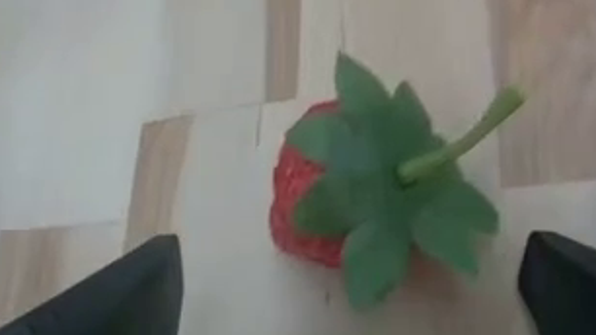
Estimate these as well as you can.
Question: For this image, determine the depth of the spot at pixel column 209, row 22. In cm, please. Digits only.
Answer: 16.6

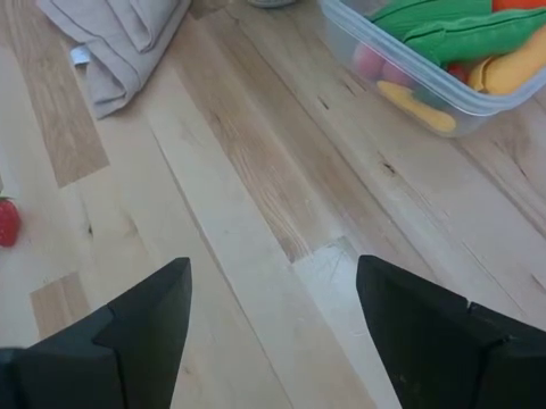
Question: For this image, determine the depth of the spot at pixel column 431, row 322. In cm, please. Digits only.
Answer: 7.4

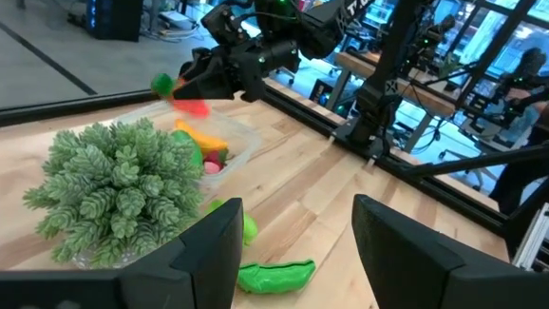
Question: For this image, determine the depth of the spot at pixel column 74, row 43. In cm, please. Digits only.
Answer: 279.6

